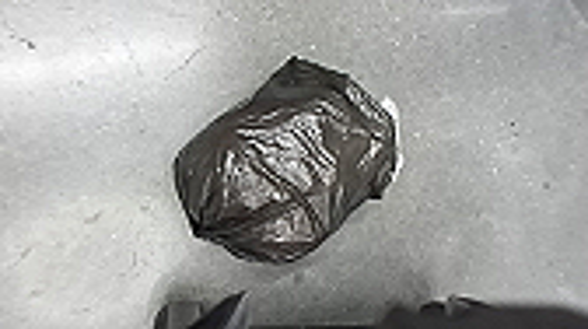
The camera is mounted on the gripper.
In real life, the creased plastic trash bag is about 12.9 inches long.
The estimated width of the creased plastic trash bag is 9.1 inches.
